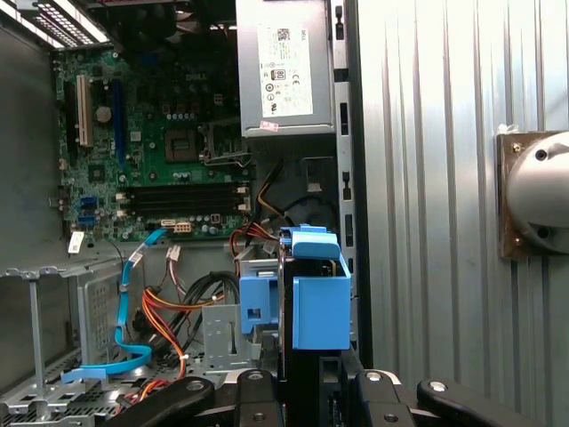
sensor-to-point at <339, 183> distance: 29.1cm
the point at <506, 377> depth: 46.1cm
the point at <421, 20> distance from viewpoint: 45.1cm
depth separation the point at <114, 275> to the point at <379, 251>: 7.9cm
